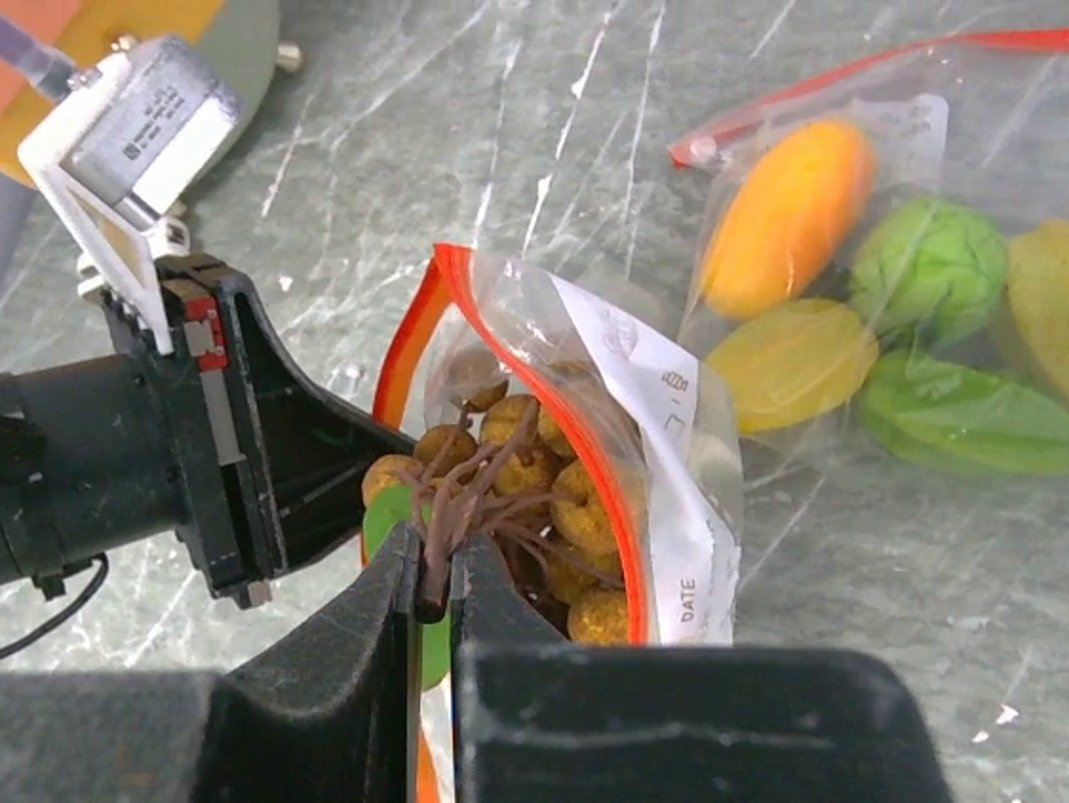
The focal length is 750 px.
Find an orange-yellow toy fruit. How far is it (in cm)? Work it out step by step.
Pixel: (805, 195)
Endpoints: (723, 314), (852, 124)
Apparent span = √((852 − 723)² + (314 − 124)²) = 230 px
Actual span ≈ 11.7 cm
Distance = focal length × actual span ÷ apparent span = 750 × 11.7 ÷ 230 = 38.2 cm
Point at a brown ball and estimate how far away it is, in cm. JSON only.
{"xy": [598, 619], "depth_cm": 19.6}
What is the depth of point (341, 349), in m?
0.54
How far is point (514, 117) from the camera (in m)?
0.52
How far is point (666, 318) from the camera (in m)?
0.45
